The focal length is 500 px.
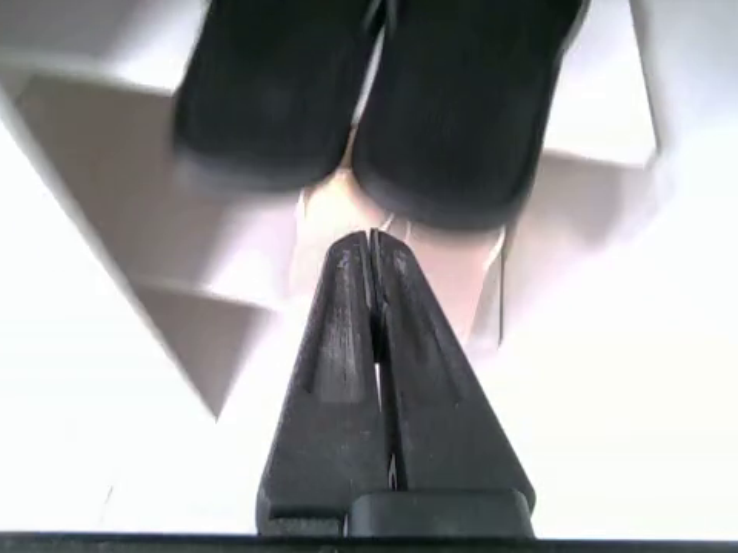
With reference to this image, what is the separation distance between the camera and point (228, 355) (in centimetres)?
67.6

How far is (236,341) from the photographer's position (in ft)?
2.25

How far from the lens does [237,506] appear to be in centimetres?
72.3

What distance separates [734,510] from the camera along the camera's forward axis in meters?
0.76

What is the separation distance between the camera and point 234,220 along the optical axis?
0.51m

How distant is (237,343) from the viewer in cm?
68.3

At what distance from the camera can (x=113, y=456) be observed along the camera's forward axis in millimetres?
743

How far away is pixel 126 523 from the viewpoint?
70.0 cm

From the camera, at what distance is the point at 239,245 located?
19.43 inches
